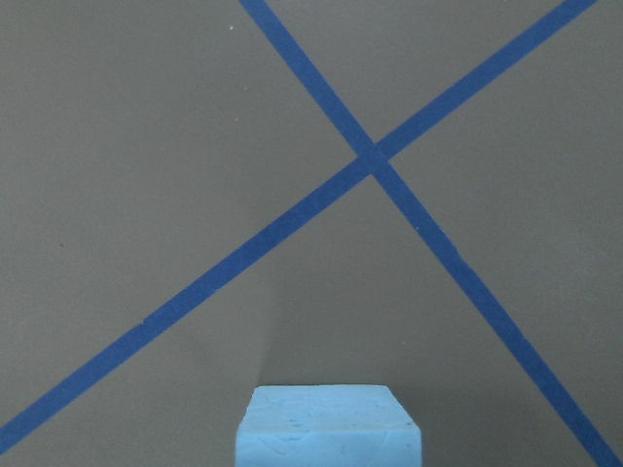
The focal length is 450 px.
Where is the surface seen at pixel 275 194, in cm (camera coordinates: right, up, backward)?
(-1.7, 2.0, -21.4)

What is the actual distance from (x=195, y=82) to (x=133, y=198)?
0.06 meters

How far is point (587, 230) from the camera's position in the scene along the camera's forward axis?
8.58 inches

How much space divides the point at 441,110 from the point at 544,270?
92mm

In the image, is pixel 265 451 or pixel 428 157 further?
pixel 428 157

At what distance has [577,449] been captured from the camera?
0.21m

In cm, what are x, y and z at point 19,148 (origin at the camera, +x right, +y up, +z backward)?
(-13.7, 4.1, -21.1)

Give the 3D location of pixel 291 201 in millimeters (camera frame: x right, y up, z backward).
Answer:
(-9, 16, -214)

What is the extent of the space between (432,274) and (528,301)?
4.8 cm

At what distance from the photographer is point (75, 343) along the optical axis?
208mm

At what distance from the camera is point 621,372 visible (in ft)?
0.71

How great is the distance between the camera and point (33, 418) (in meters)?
0.20

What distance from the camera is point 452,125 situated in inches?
8.59

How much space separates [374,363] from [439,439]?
4.7 centimetres

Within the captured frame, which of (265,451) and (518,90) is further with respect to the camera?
(518,90)

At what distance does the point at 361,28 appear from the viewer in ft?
0.72

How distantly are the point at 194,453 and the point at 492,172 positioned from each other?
192mm

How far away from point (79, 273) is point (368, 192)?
0.14 m

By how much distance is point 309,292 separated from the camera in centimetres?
21.2

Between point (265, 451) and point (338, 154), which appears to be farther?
point (338, 154)

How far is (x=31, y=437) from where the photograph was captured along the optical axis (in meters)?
0.20
